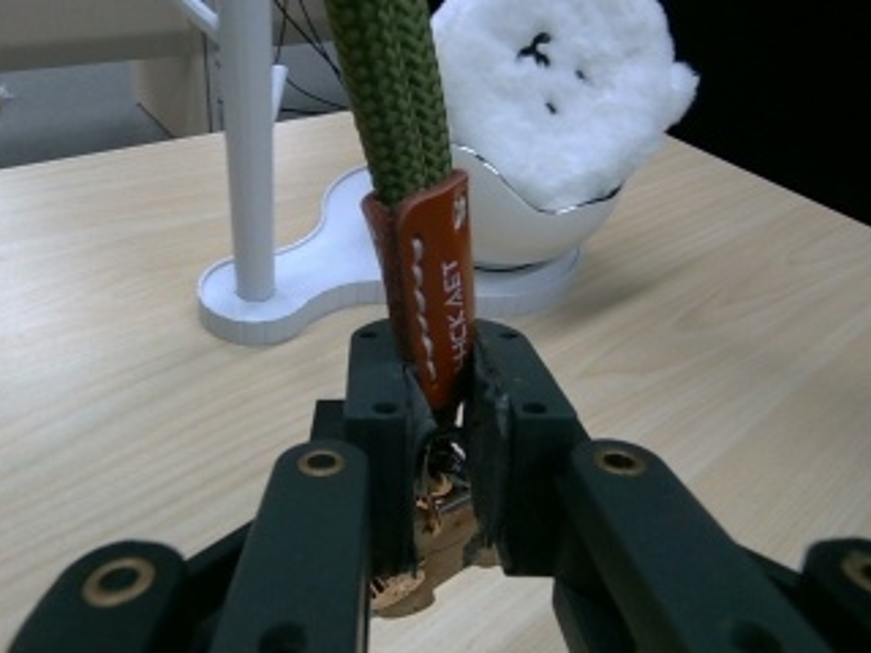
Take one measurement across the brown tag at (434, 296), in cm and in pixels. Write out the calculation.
True size ~ 1.2 cm
Endpoints: (391, 308), (473, 287)
Apparent size = sqrt((473 - 391)**2 + (308 - 287)**2) = 85 px
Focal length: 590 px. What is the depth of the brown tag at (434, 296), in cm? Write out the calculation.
Distance = focal length * true size / apparent size = 590 * 1.2 / 85 = 8.3 cm
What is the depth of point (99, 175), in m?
0.40
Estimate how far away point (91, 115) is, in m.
1.95
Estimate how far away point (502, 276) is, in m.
0.34
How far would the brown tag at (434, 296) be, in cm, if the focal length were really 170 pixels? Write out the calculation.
Distance = focal length * true size / apparent size = 170 * 1.2 / 85 = 2.4 cm
